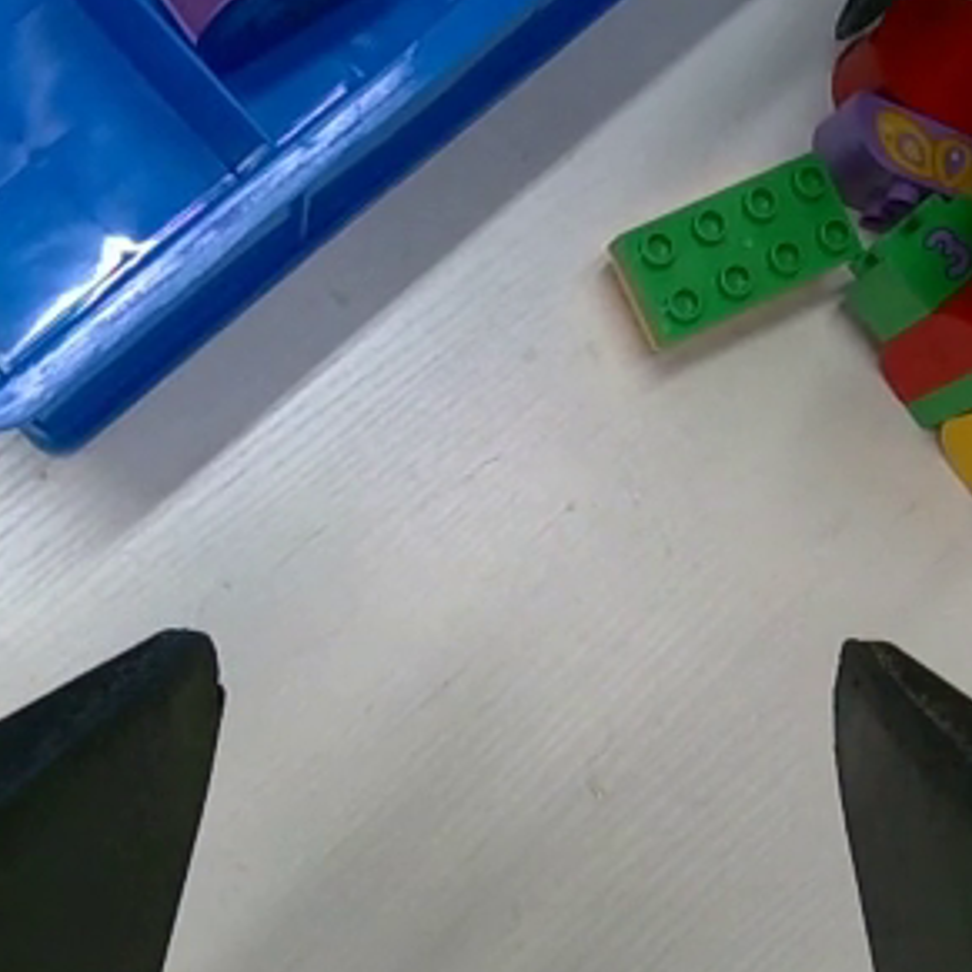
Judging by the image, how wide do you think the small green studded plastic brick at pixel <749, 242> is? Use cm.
The small green studded plastic brick at pixel <749, 242>: about 3.1 cm.

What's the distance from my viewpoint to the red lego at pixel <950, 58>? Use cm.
Its depth is about 36.5 cm.

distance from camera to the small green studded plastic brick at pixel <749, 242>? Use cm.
About 35.3 cm from the camera.

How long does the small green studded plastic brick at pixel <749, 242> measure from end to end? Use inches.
2.6 in.

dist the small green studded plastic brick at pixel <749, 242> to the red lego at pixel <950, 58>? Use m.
Approximately 0.080 m.

